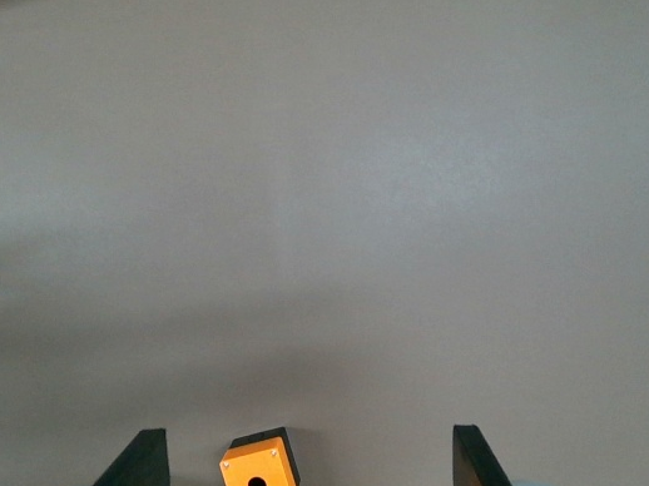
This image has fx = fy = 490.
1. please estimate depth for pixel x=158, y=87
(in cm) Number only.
61.5
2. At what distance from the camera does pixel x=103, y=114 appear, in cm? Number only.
62.3
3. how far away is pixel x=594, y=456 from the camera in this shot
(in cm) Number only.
59.4
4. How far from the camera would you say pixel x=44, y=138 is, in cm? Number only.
63.0
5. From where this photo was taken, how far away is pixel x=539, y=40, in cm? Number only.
57.7
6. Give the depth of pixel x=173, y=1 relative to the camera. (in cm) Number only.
60.9
